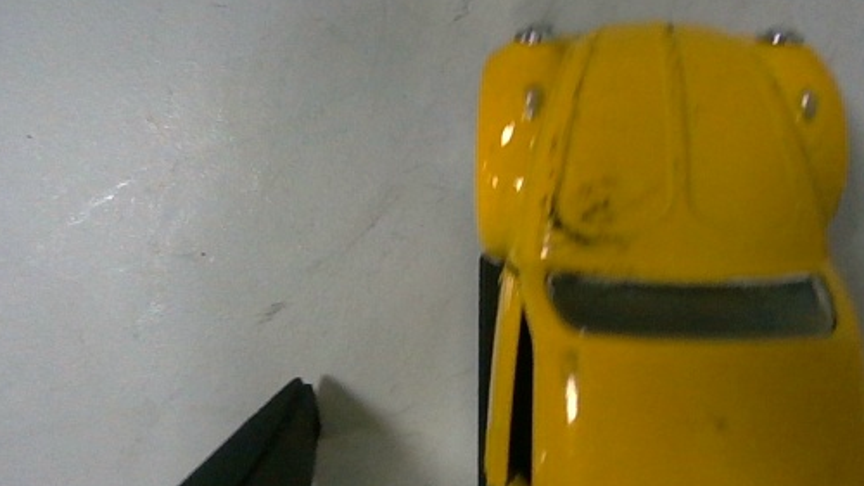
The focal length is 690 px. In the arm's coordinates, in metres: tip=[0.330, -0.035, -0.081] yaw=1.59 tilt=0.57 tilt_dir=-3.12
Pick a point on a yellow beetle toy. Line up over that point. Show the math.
Yellow beetle toy: pixel (678, 334)
Going straight down, the gripper lands at: (533, 391)
Error right in the picture ≈ 0.012 m
Error up in the picture ≈ 0.012 m
Picture right, in the arm's axes = (cos(yaw), sin(yaw)) = (cos(1.59), sin(1.59)) = (-0.019, 1.000)
Picture up, in the arm's axes = (-sin(yaw), cos(yaw)) = (-1.000, -0.019)
Move = error right · picture right + error up · picture up = 0.012 · (-0.019, 1.000) + 0.012 · (-1.000, -0.019) = (-0.012, 0.012) m
New position = tip + move = (0.330, -0.035) + (-0.012, 0.012) = (0.318, -0.023) m
Length of the move = √((-0.012)² + 0.012²) = 0.017 m
Lined up before the move (within 0.02 m)? 0.017 < 0.02, so yes
